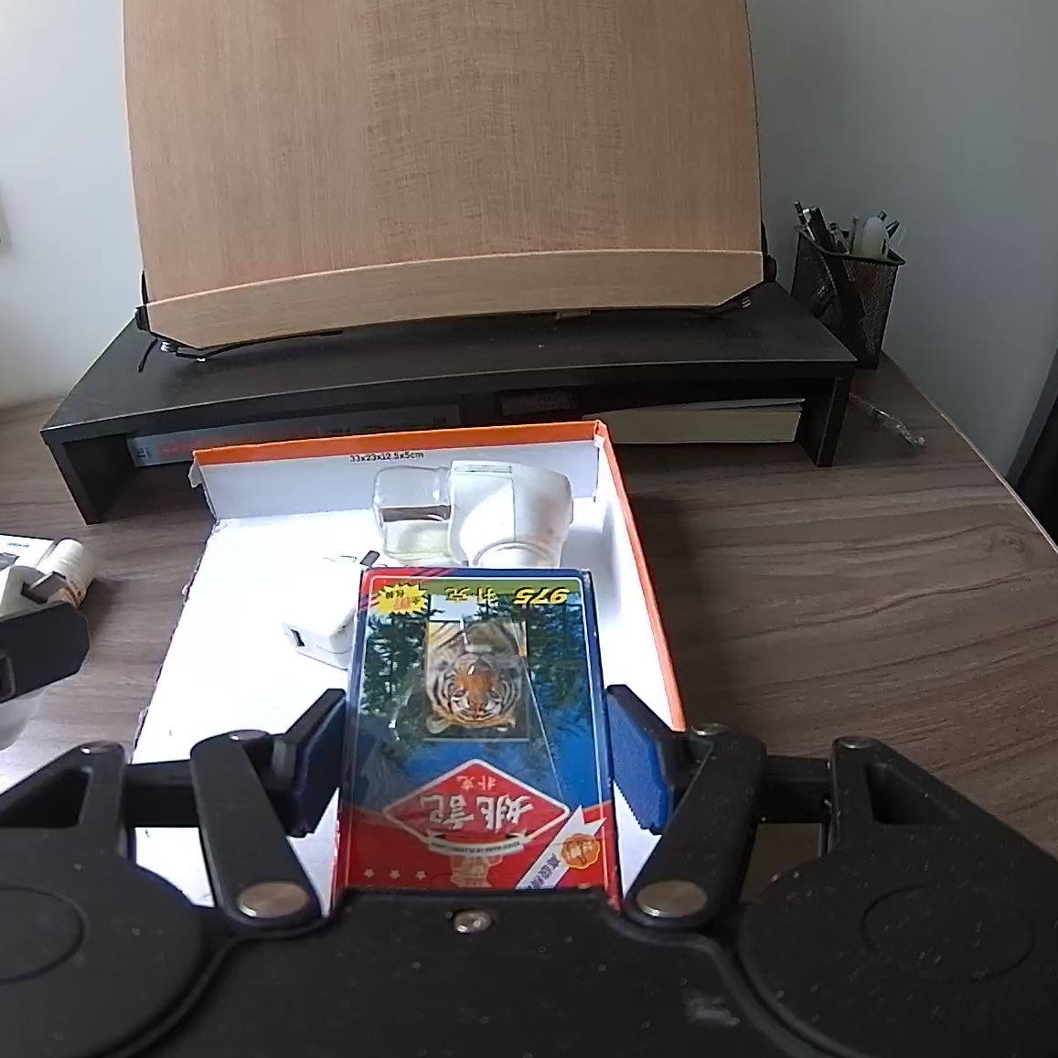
[request] Would the gripper, opening to 0.04 metres, be too small for the tiger at (470,696)?
[reply] No.
[request] the move from the tiger at (470,696) to the blue tiger-print card box at (475,778) in camera left/right, up/down, forward/back?
[reply] Right 0.001 metres, down 0.014 metres, back 0.011 metres.
